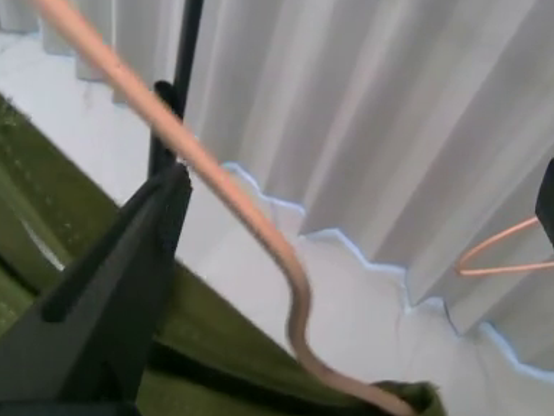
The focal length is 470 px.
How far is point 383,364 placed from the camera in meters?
1.289

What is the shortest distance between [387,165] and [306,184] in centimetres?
30.8

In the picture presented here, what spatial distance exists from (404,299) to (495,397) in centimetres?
38.0

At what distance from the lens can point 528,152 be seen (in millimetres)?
1005

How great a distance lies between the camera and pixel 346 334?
132.0cm

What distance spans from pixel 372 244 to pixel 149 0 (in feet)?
3.180

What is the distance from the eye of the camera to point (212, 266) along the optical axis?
134.3 cm

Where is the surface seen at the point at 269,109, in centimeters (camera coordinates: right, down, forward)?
(-2.2, -29.4, 138.0)

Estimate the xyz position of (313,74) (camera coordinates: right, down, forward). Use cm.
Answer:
(9.7, -35.2, 120.9)

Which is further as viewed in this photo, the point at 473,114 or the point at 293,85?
the point at 293,85

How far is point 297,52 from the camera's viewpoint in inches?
47.87

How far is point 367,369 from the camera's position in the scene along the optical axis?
4.168 feet

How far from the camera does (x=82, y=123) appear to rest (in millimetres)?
1532

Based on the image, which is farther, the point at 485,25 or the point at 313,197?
the point at 313,197

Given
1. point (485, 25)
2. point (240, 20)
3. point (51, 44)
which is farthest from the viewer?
point (51, 44)

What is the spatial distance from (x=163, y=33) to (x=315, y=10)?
509mm

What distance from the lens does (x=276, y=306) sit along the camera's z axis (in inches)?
52.05

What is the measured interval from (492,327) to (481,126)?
2.245 ft

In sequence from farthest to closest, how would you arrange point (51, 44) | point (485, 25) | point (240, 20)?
point (51, 44)
point (240, 20)
point (485, 25)

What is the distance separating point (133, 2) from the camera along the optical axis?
4.431ft

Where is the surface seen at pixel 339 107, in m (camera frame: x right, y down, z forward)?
(0.172, -0.274, 1.249)

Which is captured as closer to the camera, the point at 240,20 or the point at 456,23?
the point at 456,23

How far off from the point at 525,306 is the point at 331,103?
31.28 inches
